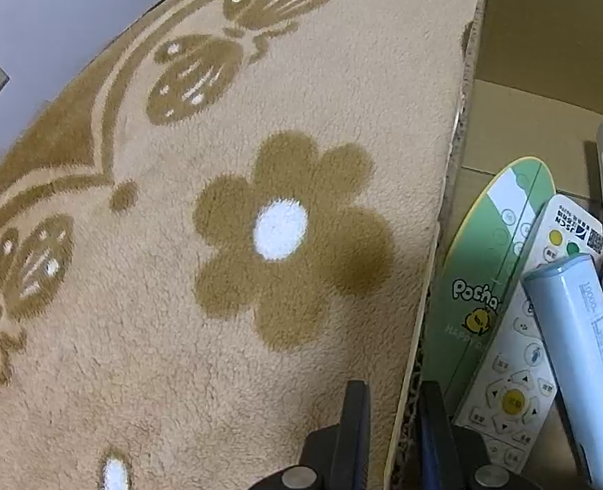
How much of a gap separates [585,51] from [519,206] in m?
0.101

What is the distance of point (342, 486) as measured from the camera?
0.076 m

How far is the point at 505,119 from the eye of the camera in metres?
0.226

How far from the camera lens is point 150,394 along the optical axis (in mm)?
217

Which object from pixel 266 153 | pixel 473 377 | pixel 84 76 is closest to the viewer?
pixel 473 377

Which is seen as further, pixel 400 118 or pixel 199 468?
pixel 400 118

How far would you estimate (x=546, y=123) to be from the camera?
220mm

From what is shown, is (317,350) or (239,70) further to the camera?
(239,70)

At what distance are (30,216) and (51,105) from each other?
5.25 inches

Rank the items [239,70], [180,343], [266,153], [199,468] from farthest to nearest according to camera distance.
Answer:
[239,70]
[266,153]
[180,343]
[199,468]

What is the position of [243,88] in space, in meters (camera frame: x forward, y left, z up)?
(0.288, 0.044, 0.109)

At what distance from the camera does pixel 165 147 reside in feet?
0.934

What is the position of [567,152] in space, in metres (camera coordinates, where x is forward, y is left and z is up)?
(0.212, -0.150, 0.058)

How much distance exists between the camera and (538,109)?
22.4 centimetres

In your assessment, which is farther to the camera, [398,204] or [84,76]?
[84,76]

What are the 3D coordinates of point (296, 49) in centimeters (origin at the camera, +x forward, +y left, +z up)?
(29.3, 0.9, 14.2)

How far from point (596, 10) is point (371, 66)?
149 mm

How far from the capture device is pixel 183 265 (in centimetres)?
24.1

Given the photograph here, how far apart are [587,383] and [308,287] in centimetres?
14.0

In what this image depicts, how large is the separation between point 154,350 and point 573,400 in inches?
8.30

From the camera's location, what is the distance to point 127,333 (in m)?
0.234

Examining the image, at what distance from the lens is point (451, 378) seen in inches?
6.99

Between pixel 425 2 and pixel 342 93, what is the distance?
0.377ft
